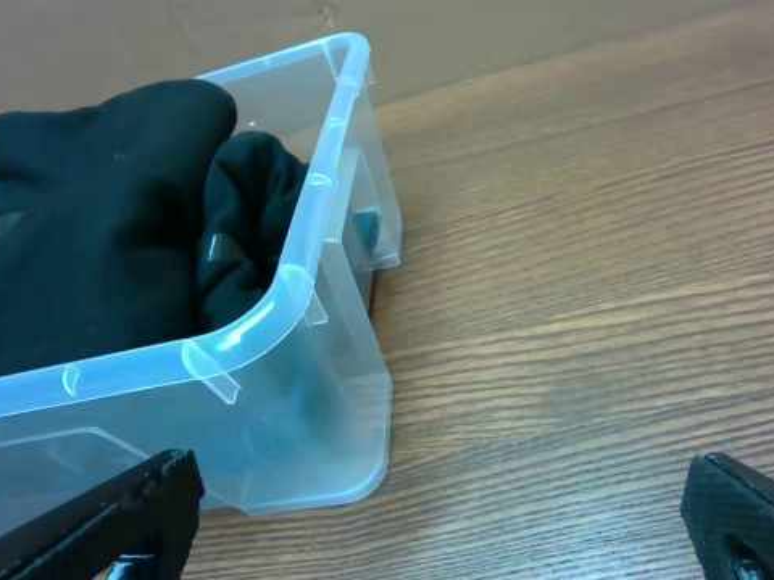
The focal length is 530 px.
The lateral shift required before the jaws line up with the black cloth near (x=65, y=281) is 149 millimetres to the left.
The along-axis distance from the fingertips to the black cloth near (x=65, y=281) works out to 114 millimetres.
